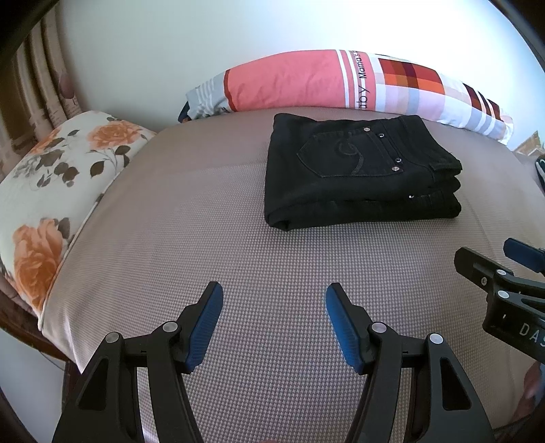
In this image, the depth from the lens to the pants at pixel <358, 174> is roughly 228 mm.
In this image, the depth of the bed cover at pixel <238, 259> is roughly 213 mm.
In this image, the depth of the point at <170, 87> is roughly 503 mm.
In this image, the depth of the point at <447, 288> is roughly 153 mm.
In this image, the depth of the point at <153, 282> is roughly 208 mm.
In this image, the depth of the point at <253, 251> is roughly 218 mm.
